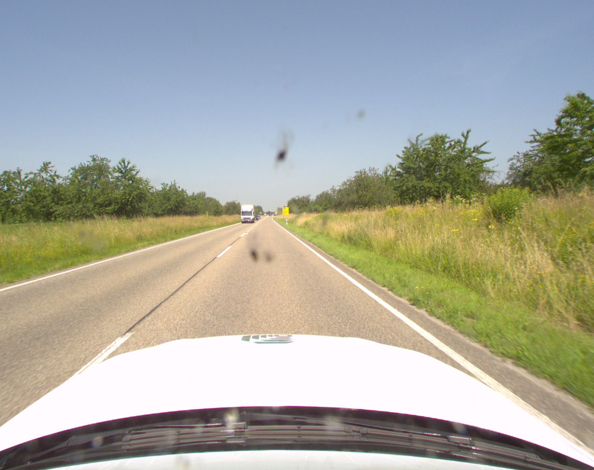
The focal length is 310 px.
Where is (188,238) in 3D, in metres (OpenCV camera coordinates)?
(-7.54, 0.25, 20.66)

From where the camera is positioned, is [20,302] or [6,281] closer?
[20,302]

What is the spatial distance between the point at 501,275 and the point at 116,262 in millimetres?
10805

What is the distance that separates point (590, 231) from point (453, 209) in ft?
19.6

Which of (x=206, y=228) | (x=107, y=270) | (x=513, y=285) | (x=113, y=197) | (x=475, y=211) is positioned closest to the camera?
(x=513, y=285)

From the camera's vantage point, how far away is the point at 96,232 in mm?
14412

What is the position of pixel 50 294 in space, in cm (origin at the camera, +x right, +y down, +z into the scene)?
(-501, 119, 589)

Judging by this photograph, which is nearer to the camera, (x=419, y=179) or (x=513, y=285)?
(x=513, y=285)

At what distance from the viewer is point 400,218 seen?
49.6 ft

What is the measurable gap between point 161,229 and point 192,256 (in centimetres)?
1393

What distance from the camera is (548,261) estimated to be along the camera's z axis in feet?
19.9

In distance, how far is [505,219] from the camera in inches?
361

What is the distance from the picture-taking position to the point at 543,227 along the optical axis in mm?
7771

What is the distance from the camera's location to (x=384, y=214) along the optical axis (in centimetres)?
1780

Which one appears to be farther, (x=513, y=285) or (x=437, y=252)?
(x=437, y=252)

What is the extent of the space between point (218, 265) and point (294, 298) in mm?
4361

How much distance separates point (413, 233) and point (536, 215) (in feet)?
11.5

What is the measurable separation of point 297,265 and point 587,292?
6.12 m

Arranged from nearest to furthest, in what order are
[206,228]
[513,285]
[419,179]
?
[513,285], [419,179], [206,228]

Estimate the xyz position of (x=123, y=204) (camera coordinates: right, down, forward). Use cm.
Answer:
(-2116, -364, 3570)

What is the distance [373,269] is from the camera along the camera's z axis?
8245mm

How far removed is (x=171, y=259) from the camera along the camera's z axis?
35.4 ft

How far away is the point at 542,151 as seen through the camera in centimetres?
1471
